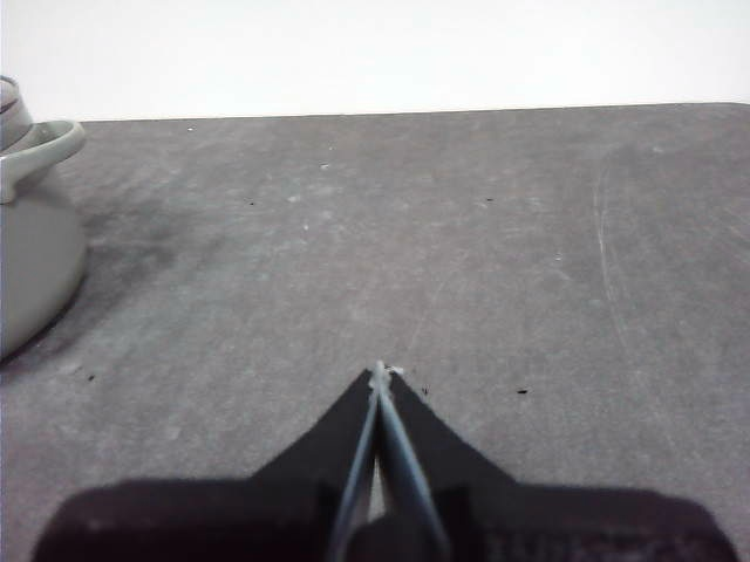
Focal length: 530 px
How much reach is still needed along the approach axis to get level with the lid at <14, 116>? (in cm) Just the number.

20.3

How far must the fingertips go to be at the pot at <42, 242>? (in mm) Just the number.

284

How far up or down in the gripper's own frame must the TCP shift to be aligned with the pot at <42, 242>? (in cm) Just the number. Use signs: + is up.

-2.4

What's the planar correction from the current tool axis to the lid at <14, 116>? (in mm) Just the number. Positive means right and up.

[-212, 50]

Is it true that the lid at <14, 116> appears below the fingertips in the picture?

no

